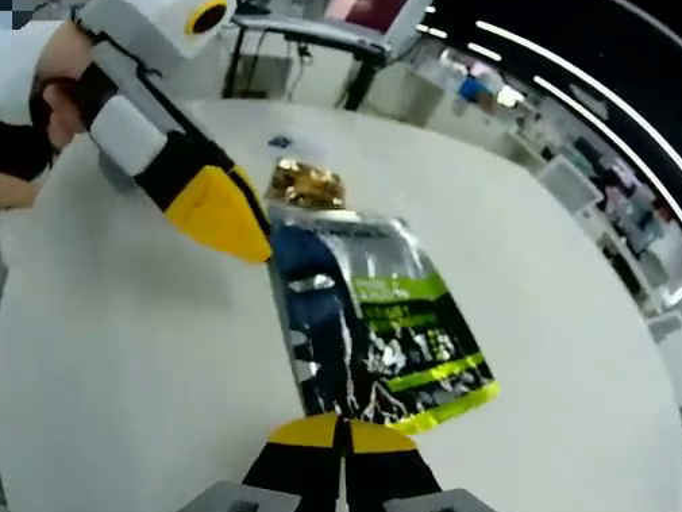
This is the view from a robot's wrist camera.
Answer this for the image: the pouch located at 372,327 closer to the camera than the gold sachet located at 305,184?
yes
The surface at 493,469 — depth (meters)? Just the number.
0.113
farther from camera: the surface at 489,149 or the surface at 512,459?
surface at 489,149
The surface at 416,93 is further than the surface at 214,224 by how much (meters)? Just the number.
2.901
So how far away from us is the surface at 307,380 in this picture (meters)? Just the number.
0.123
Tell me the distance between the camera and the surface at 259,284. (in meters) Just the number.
0.154
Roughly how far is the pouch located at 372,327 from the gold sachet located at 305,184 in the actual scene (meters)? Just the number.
0.136
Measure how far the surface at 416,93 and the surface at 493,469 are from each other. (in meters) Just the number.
3.690
